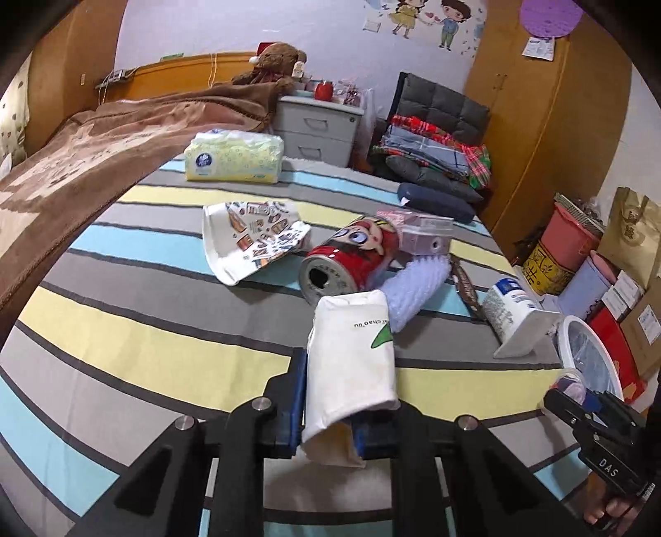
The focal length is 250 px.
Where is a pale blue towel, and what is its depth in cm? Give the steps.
Pixel: (413, 285)
Edges: (396, 273), (427, 301)
Size in the image = √((427 - 396)² + (301 - 273)²) = 42 px
Actual size ≈ 3.2 cm
Depth = focal length × actual size / size in the image = 250 × 3.2 / 42 = 19.0 cm
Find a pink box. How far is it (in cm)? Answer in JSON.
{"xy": [422, 236], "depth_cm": 20.8}
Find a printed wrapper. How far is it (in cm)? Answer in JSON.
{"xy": [252, 240], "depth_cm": 20.1}
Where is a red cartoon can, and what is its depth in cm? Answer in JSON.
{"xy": [351, 256], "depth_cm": 16.2}
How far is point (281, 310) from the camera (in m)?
0.179
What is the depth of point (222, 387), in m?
0.129
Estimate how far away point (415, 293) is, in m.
0.181
